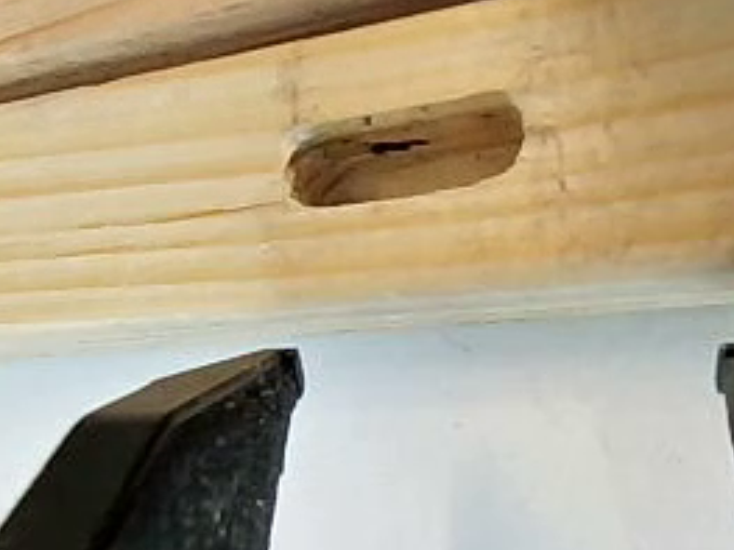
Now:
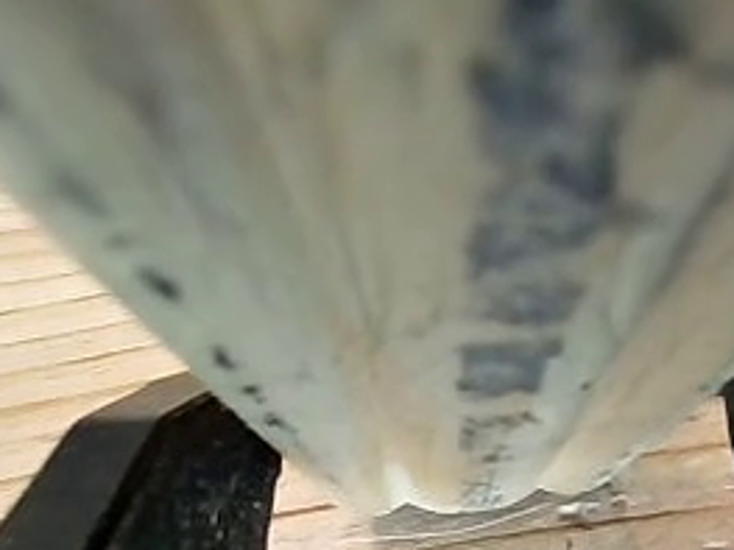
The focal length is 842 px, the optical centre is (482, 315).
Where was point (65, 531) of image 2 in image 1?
on the gripper
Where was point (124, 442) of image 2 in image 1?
on the gripper
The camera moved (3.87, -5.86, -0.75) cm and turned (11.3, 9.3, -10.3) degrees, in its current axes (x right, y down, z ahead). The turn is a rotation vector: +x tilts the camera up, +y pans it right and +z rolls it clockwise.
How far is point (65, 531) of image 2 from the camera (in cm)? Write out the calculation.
Same point in image 1: it moves with the camera, so can't triangulate
Estimated depth: about 6.2 cm
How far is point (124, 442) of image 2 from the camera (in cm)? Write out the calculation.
Same point in image 1: it moves with the camera, so can't triangulate
Estimated depth: about 7.0 cm
